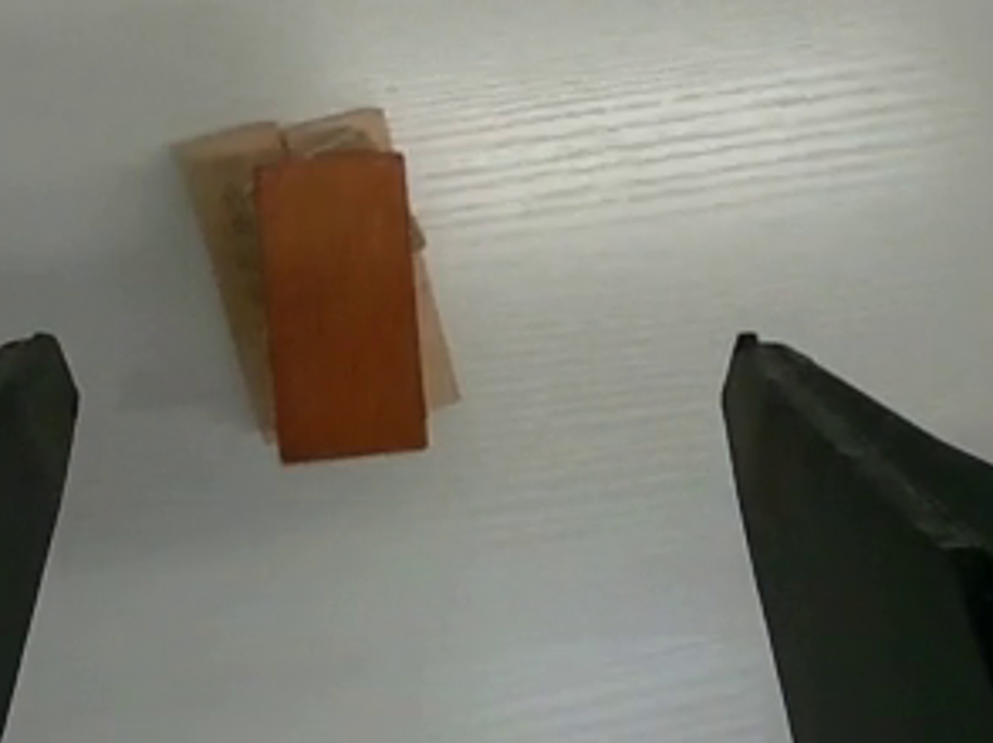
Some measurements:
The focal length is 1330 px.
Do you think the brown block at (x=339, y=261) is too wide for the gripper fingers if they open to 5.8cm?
no
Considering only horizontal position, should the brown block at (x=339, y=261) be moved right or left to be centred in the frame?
right
